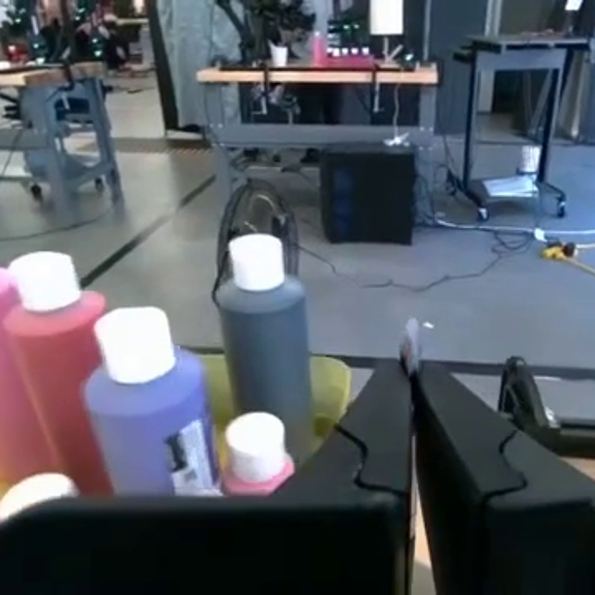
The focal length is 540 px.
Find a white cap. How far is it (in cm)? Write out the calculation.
Pixel: (131, 329)
Endpoints: (126, 308), (145, 382)
Size in pixels = sqrt((145 - 126)^2 + (382 - 308)^2) = 76 px
Physical size: about 3.2 cm
Depth = focal length * physical size / size in pixels = 540 * 3.2 / 76 = 22.7 cm
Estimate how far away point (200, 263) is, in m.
2.65
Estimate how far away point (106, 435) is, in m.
0.22
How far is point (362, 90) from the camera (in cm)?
285.4
